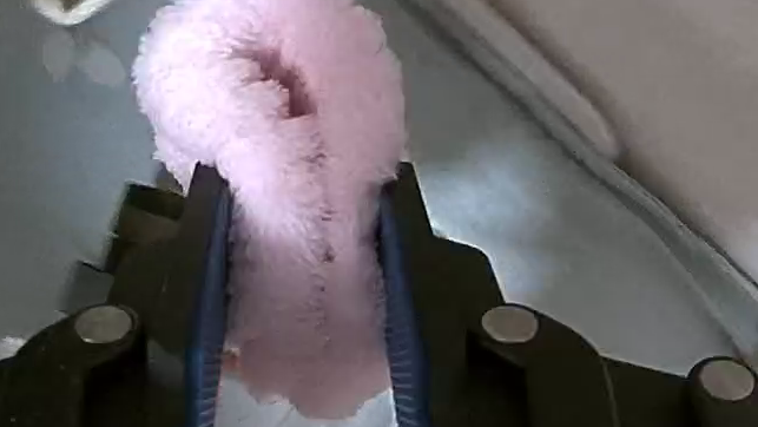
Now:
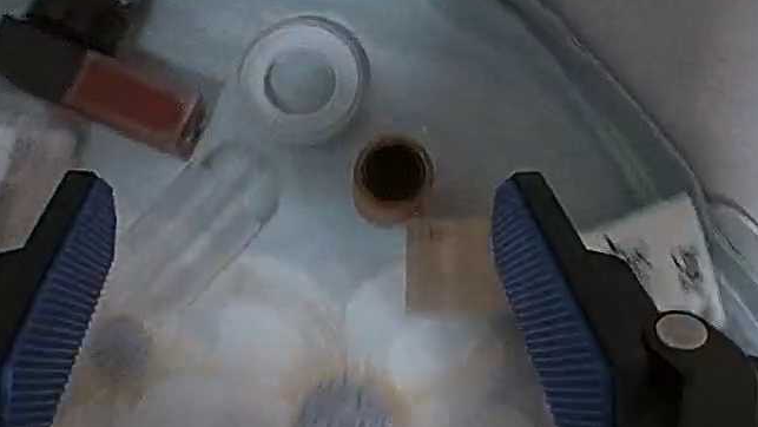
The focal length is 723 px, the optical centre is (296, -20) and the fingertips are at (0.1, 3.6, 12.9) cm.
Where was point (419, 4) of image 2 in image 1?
[524, 202]
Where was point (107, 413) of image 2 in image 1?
out of view
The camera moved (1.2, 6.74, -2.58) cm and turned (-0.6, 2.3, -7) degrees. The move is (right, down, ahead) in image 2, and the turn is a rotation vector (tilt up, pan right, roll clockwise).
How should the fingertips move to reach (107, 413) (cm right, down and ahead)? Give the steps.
Match in image 1: out of view, so can't triangulate
Estimated depth ≈ 19.4 cm
Right of the camera ≈ -6.0 cm
Down from the camera ≈ 13.7 cm
Offset = (right, down, depth) − fingertips = (-6.0, 13.7, 19.4) − (0.1, 3.6, 12.9) = (-6.1, 10.1, 6.5) cm
Would the fingertips close on that exact spot? no
